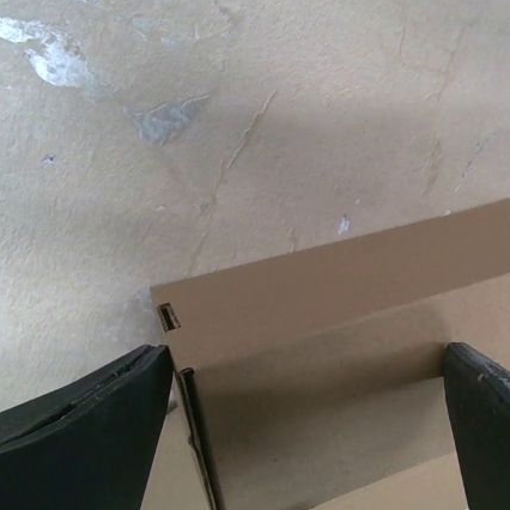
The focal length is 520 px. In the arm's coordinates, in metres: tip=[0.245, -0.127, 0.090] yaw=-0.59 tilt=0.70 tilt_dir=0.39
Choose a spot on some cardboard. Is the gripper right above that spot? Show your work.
Cardboard: at (308, 332)
Where the gripper would land: (305, 355)
Offset right in the picture ≈ -0.003 m
Offset up in the picture ≈ 0.011 m
Picture right, in the arm's axes = (cos(yaw), sin(yaw)) = (cos(-0.59), sin(-0.59)) = (0.831, -0.556)
Picture up, in the arm's axes = (-sin(yaw), cos(yaw)) = (0.556, 0.831)
Move = offset right × picture right + offset up × picture up = -0.003 × (0.831, -0.556) + 0.011 × (0.556, 0.831) = (0.004, 0.011) m
New position = tip + move = (0.245, -0.127) + (0.004, 0.011) = (0.249, -0.116) m
Length of the move = √(0.004² + 0.011²) = 0.012 m
Lined up (within 0.02 m)? 0.012 < 0.02, so yes
